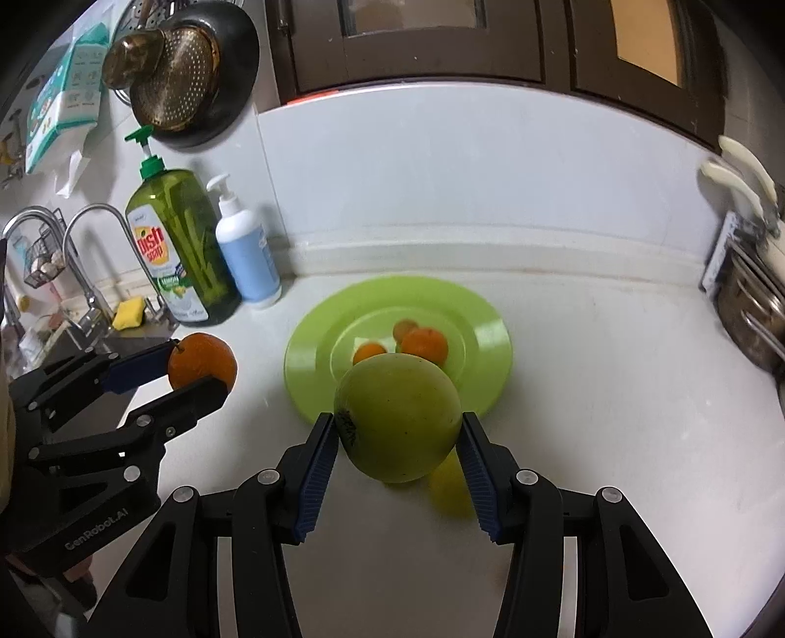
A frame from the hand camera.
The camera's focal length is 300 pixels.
Question: would the green apple be more than 2 centimetres across
Format: JSON
Answer: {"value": true}

Question: When you look at this photo, can you tell me which of the two, the plate or the green apple, is positioned farther away from the camera that took it? Format: JSON
Answer: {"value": "plate"}

